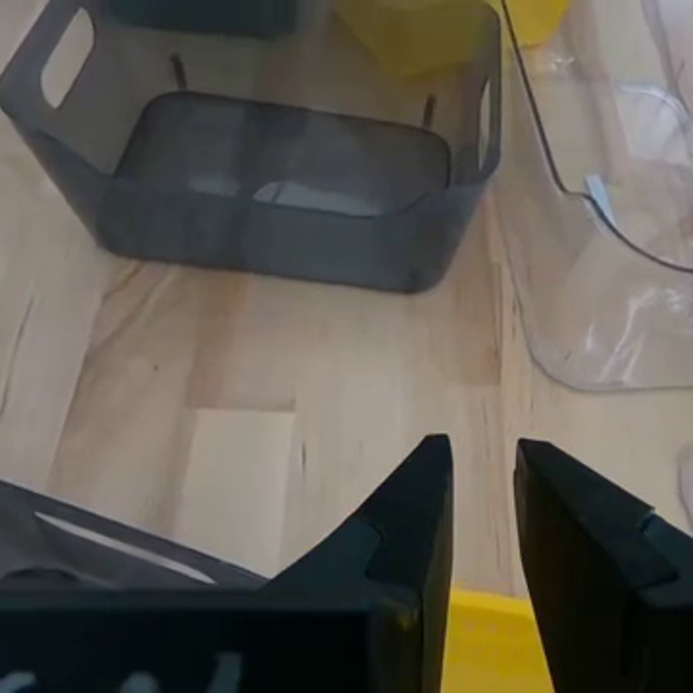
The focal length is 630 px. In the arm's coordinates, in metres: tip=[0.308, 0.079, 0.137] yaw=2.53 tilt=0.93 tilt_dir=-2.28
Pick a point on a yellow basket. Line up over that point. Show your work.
Yellow basket: pixel (493, 645)
Where the gripper would land: (404, 613)
Gap right in the image ~ 0.025 m
Gap up in the image ~ -0.015 m
Image right, in the arm's axes = (cos(yaw), sin(yaw)) = (cos(2.53), sin(2.53)) = (-0.819, 0.574)
Image up, in the arm's axes = (-sin(yaw), cos(yaw)) = (-0.574, -0.819)
Move = gap right * image right + gap up * image up = 0.025 * (-0.819, 0.574) + (-0.015) * (-0.574, -0.819) = (-0.012, 0.027) m
Target = tip + move = (0.308, 0.079) + (-0.012, 0.027) = (0.296, 0.106) m
Distance to move = sqrt((-0.012)**2 + 0.027**2) = 0.030 m
Lined up already (within 0.02 m)? 0.030 >= 0.02, so no
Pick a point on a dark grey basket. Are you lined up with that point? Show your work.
Dark grey basket: pixel (239, 151)
Where the gripper would land: (404, 613)
Gap right in the image ~ -0.098 m
Gap up in the image ~ 0.235 m
Image right, in the arm's axes = (cos(yaw), sin(yaw)) = (cos(2.53), sin(2.53)) = (-0.819, 0.574)
Image up, in the arm's axes = (-sin(yaw), cos(yaw)) = (-0.574, -0.819)
Move = gap right * image right + gap up * image up = -0.098 * (-0.819, 0.574) + 0.235 * (-0.574, -0.819) = (-0.055, -0.249) m
Target = tip + move = (0.308, 0.079) + (-0.055, -0.249) = (0.253, -0.170) m
Distance to move = sqrt((-0.055)**2 + (-0.249)**2) = 0.255 m
Lined up (within 0.02 m)? 0.255 >= 0.02, so no
